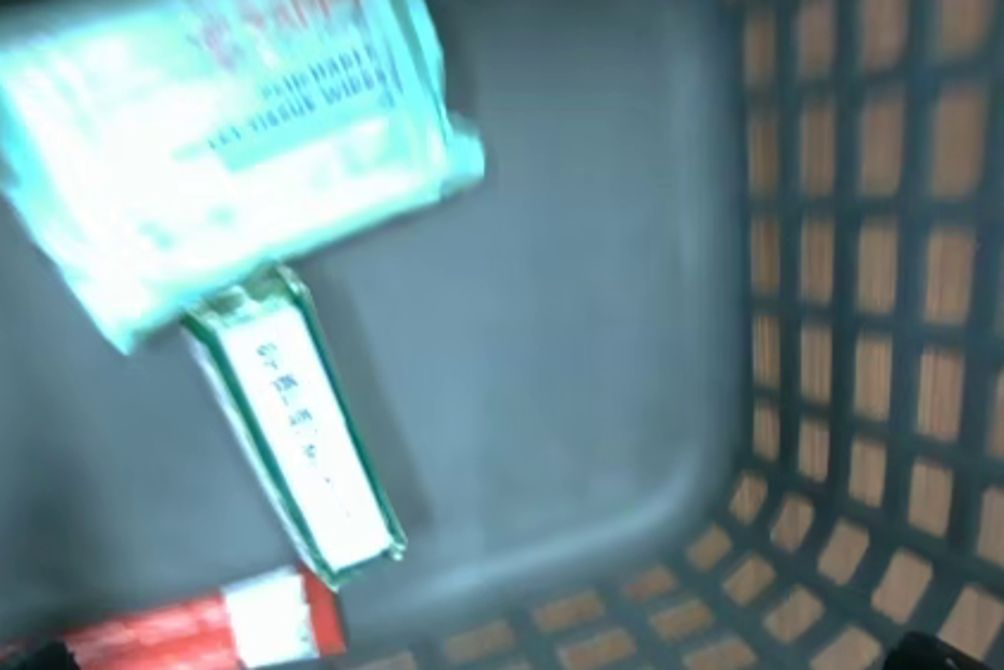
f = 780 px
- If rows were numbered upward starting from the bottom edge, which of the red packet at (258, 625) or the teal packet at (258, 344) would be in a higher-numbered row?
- The teal packet
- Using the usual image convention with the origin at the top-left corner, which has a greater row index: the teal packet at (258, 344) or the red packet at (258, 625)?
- The red packet
